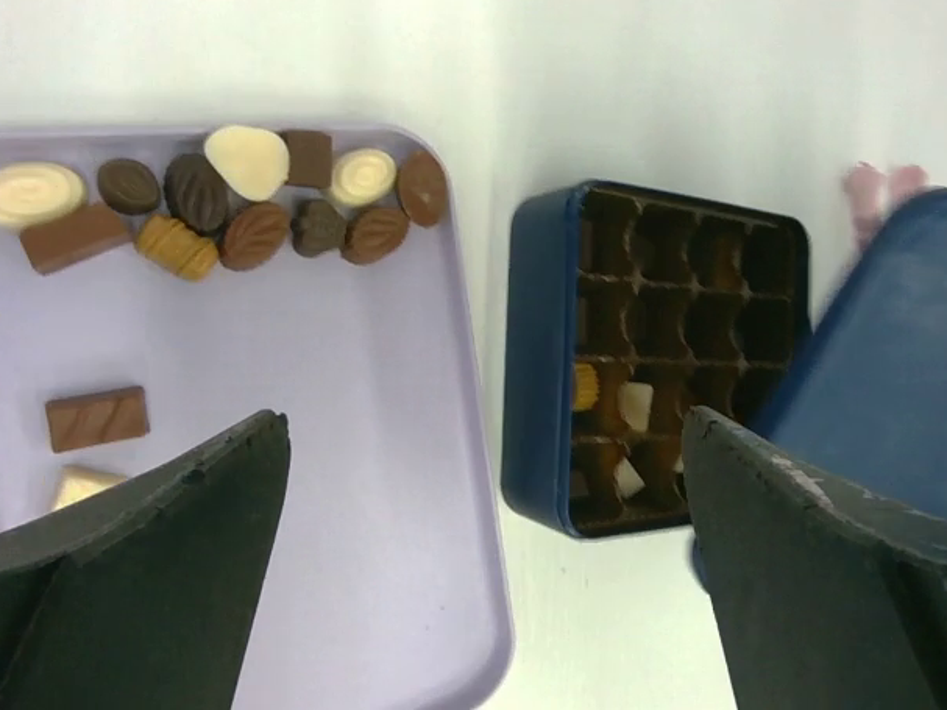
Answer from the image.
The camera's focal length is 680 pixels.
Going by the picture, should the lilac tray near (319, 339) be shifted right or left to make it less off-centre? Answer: Right
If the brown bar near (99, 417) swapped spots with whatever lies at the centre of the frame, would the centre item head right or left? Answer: Left
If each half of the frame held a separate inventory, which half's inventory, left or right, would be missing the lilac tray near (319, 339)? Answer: Right
